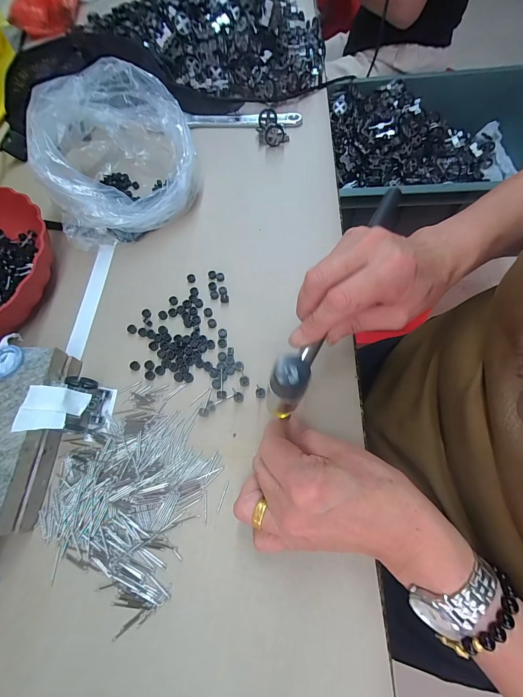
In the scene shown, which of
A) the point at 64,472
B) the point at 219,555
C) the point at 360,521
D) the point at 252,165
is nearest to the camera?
the point at 360,521

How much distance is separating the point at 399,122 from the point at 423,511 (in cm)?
64.2

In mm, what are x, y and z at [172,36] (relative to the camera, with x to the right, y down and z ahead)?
(-144, -505, 488)

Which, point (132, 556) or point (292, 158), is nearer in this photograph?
point (132, 556)

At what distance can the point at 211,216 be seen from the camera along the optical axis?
0.394m

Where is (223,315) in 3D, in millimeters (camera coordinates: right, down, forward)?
(-40, -35, 319)

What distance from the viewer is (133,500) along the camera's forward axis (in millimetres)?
246

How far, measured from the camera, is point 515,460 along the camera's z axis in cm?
18.7

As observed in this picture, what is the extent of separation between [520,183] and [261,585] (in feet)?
1.342

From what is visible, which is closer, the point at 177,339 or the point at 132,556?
the point at 132,556

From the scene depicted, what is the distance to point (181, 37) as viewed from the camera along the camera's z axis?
1.600 feet

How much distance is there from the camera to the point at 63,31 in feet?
2.135

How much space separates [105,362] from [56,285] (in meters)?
0.125

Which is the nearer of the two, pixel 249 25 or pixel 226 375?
pixel 226 375

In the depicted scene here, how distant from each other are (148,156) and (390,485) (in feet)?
1.632

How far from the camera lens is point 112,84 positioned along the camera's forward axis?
14.42 inches

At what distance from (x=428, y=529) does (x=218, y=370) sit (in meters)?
0.199

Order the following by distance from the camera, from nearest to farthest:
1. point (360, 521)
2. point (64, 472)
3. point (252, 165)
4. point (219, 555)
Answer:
1. point (360, 521)
2. point (219, 555)
3. point (64, 472)
4. point (252, 165)

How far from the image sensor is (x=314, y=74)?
0.487 m

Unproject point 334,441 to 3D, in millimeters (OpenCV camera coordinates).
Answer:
(54, 69, 223)

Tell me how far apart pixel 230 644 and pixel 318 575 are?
0.244ft

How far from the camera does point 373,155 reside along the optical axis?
56.6cm

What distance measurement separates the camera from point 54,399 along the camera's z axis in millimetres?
256
